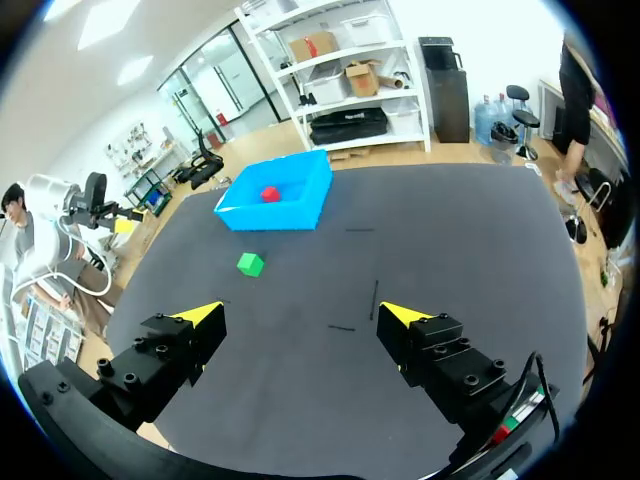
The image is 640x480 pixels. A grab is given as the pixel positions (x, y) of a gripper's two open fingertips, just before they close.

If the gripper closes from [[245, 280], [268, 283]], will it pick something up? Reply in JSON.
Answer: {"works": false, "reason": "slips"}

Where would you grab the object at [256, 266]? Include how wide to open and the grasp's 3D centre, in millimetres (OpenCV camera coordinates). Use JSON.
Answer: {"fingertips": [[242, 282], [256, 252]], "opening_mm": 64, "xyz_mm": [-108, 63, 376]}

